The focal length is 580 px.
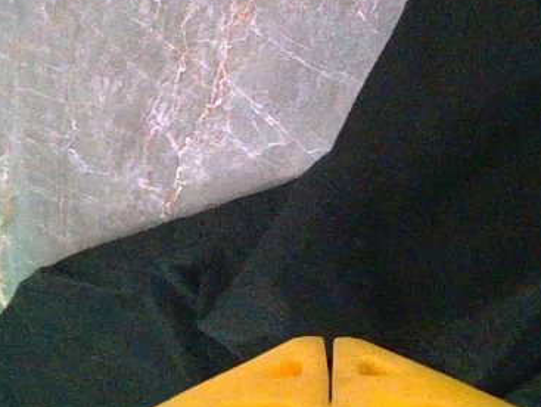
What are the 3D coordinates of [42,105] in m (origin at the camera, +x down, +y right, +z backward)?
(-0.044, -0.102, -0.267)

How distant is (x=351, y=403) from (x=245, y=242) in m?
0.14

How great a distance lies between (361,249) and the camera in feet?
0.56

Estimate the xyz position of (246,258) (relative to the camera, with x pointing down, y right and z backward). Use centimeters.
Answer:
(1.9, -0.8, -20.5)

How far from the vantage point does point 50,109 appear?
264 mm

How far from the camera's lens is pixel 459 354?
163 millimetres

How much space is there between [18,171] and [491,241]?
0.23 meters

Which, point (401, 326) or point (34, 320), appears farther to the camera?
point (34, 320)

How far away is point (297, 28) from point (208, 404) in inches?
5.13

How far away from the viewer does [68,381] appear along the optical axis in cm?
31.9

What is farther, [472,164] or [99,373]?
[99,373]

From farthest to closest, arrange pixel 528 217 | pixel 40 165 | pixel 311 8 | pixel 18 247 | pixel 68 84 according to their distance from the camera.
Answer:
pixel 18 247 > pixel 40 165 > pixel 68 84 > pixel 311 8 > pixel 528 217

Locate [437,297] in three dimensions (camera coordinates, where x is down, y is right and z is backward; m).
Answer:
(0.027, 0.048, -0.165)

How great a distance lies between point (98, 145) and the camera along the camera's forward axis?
0.25 meters

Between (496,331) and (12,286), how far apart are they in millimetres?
268

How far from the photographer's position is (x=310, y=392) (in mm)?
75

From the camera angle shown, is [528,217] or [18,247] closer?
[528,217]

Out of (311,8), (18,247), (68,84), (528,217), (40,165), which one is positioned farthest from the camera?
(18,247)

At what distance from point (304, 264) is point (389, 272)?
0.086ft

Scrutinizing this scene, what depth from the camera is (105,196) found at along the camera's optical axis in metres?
0.26

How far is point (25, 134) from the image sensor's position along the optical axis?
282mm

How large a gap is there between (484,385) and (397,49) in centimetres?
9.7

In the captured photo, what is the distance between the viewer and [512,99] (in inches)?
5.45
